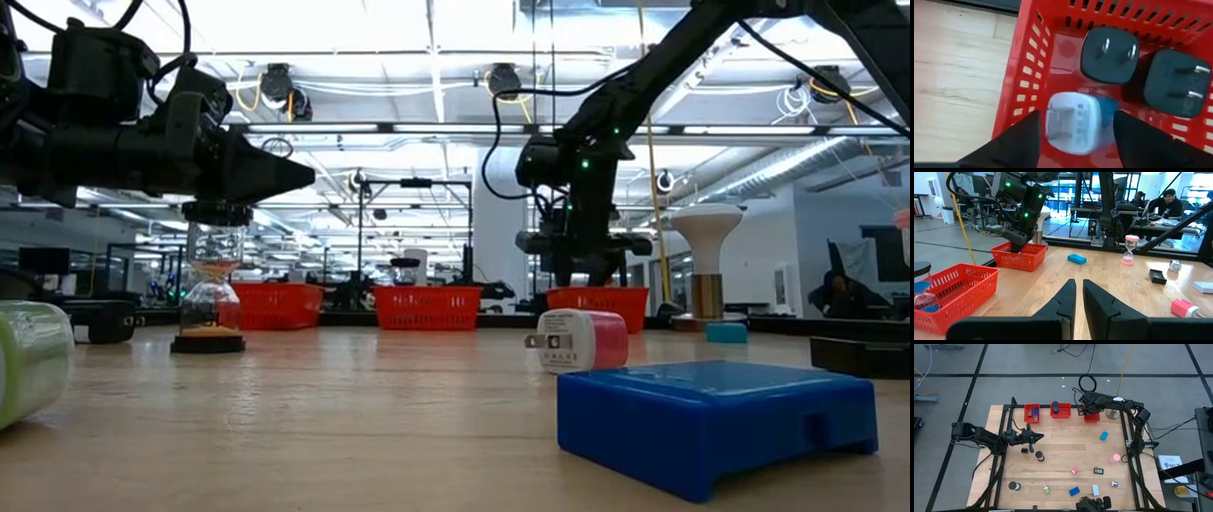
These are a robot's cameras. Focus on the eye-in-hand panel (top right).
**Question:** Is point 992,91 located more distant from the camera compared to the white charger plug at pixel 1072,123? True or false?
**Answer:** true

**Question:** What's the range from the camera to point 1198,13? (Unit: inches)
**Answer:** around 4.0 inches

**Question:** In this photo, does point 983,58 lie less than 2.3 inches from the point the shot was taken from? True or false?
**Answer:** false

